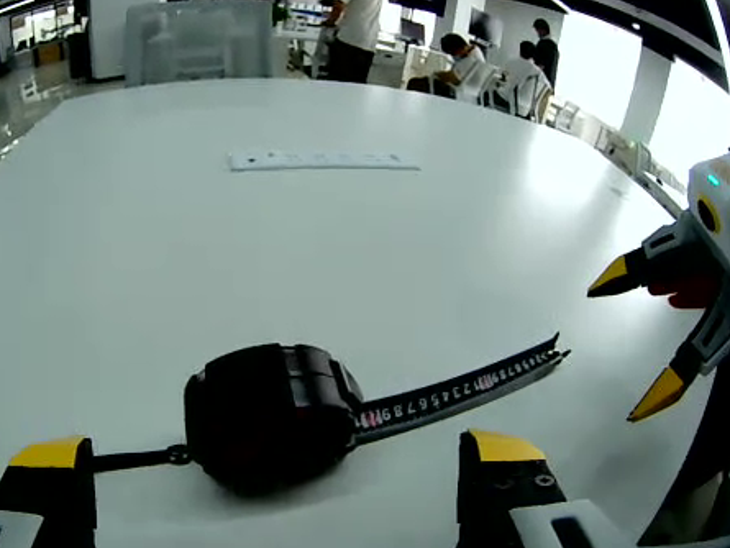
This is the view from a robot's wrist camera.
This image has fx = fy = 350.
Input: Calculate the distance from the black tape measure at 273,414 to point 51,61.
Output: Somewhere around 698.1 centimetres.
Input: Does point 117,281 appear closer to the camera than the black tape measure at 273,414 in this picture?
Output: no
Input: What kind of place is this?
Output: It looks like a bright, open office with a large white table in front.
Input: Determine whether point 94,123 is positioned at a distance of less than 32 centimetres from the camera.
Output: no
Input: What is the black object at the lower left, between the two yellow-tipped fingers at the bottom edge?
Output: A tape measure, partly pulled out
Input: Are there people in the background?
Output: Yes, there are several people in the background.
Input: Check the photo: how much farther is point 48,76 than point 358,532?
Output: 289.3 centimetres farther.
